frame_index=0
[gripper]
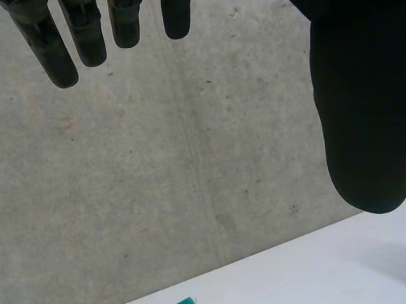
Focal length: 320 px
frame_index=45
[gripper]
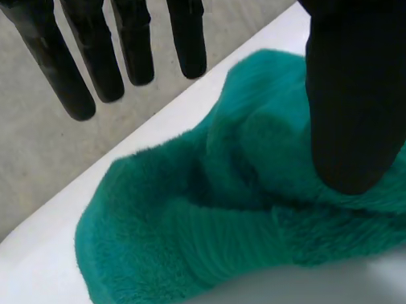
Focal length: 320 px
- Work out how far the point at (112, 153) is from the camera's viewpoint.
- The camera is separated from the point at (112, 153) by 0.493 m.
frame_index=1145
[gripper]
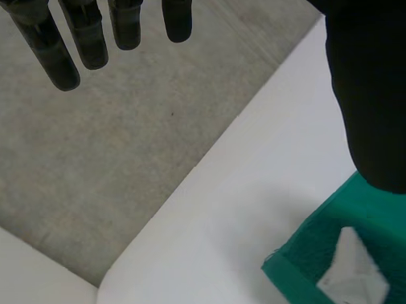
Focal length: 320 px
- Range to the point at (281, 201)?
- The depth of the point at (281, 201) is 0.330 m.
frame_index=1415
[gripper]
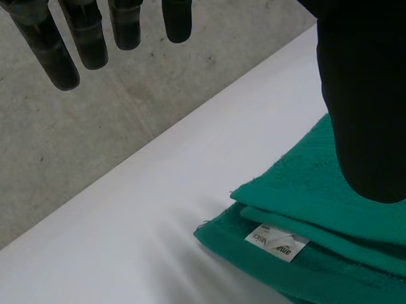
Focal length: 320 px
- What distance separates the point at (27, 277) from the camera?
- The estimated depth of the point at (27, 277) from the camera is 0.424 m.
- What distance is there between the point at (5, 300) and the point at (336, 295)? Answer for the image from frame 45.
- Between the point at (5, 300) and the point at (336, 295), the distance is 0.320 m.
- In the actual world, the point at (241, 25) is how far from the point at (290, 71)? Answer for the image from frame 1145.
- The point at (241, 25) and the point at (290, 71) sit about 0.133 m from each other.
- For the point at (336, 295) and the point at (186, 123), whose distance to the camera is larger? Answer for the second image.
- Of the point at (336, 295) and the point at (186, 123), the one farther from the camera is the point at (186, 123).
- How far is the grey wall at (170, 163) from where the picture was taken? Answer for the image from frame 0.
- Seen from the camera, the grey wall at (170, 163) lies at a depth of 0.705 m.
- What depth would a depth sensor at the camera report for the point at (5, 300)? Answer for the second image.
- The distance from the camera to the point at (5, 300) is 0.302 m.
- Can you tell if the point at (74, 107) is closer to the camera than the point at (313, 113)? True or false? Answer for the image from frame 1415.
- False
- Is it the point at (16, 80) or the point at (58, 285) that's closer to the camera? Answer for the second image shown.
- Measured from the camera, the closer of the point at (16, 80) and the point at (58, 285) is the point at (58, 285).
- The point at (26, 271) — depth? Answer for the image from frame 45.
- From where the picture was taken, the point at (26, 271) is about 0.326 m away.
